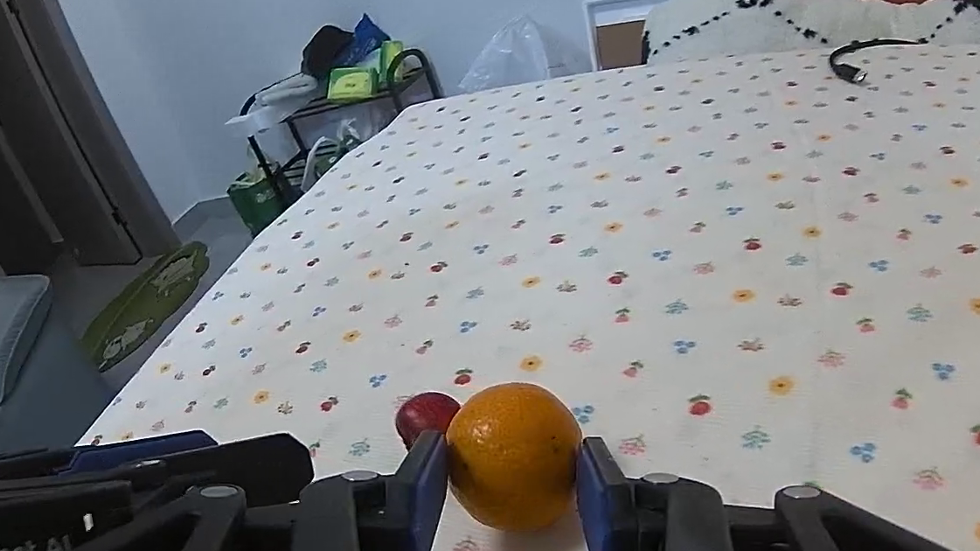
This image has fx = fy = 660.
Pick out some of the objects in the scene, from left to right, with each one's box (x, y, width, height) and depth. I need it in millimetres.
green floor mat: [81, 242, 129, 130], 2153 mm
black metal rack: [240, 48, 201, 159], 2061 mm
red round fruit: [395, 392, 65, 58], 190 mm
white plastic bag: [457, 16, 133, 78], 1501 mm

